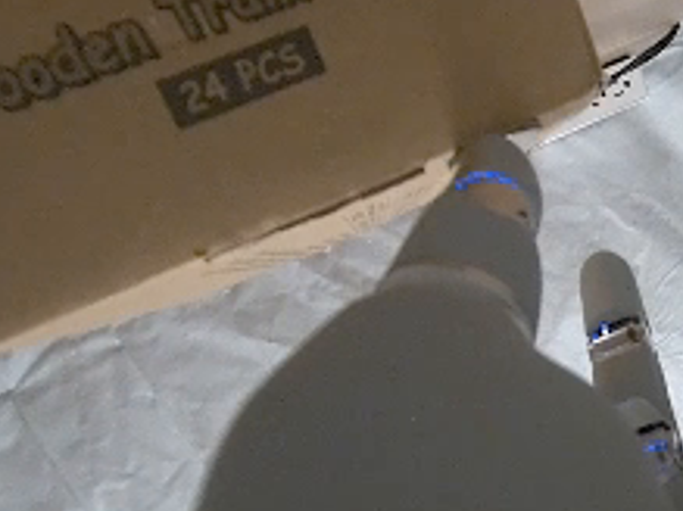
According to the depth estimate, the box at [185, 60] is 6.5in from the camera.
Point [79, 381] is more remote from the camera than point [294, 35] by 27.5in.
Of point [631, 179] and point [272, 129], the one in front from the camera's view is point [272, 129].
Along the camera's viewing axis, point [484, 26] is 6.5in out.
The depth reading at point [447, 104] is 6.5in.
